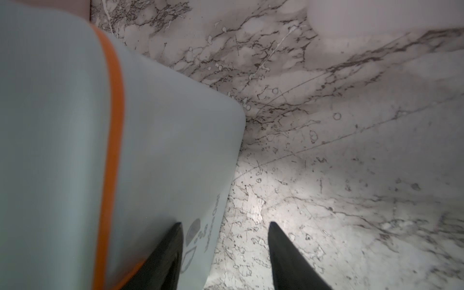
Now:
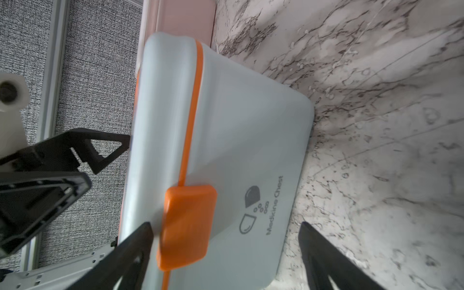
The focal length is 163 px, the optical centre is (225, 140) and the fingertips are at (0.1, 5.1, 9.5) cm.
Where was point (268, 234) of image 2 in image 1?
[206, 250]
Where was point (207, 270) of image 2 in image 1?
out of view
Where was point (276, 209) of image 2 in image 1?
[213, 225]
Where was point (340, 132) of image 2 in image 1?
[255, 143]
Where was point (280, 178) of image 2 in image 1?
[218, 196]
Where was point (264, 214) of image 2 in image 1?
[203, 238]
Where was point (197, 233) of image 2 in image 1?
out of view
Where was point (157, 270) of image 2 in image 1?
out of view
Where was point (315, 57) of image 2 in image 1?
[233, 62]
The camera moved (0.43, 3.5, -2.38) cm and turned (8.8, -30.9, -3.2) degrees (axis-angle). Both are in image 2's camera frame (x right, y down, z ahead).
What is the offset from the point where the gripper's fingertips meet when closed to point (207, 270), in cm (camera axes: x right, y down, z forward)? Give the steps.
In image 1: out of view, so can't triangulate
Estimated depth ≈ 12.3 cm
Right of the camera ≈ -1.4 cm
Down from the camera ≈ 9.2 cm
From the fingertips = (right, down, depth) − fingertips = (-1.4, 9.2, 12.3) − (0.1, 5.1, 9.5) = (-1.5, 4.1, 2.8) cm
Between the fingers? no
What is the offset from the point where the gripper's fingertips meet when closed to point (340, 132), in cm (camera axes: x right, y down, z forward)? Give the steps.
In image 1: (255, 143)
Lens distortion: small
With the camera's turn undone = (255, 143) rotated by (-8.8, 30.9, 3.2) degrees = (369, 179)
Parallax in y = 179 − 132 = 47 px
Pixels from centre = 179 − 140 = 39 px
Depth = (focal length × move down − pixels from centre × move ahead) ÷ parallax = (163 × 3.5 − 39 × (-2.38)) ÷ 47 = (570.5 − (-92.82)) ÷ 47 = 663.32 ÷ 47 = 14.1 cm
Right of the camera = (x − centre x) × depth ÷ focal length = (340 − 225) × 14.1 ÷ 163 = 9.9 cm
Down from the camera = (y − centre y) × depth ÷ focal length = (132 − 140) × 14.1 ÷ 163 = -0.7 cm
From the fingertips = (right, down, depth) − fingertips = (9.9, -0.7, 14.1) − (0.1, 5.1, 9.5) = (9.8, -5.8, 4.6) cm
Between the fingers? no
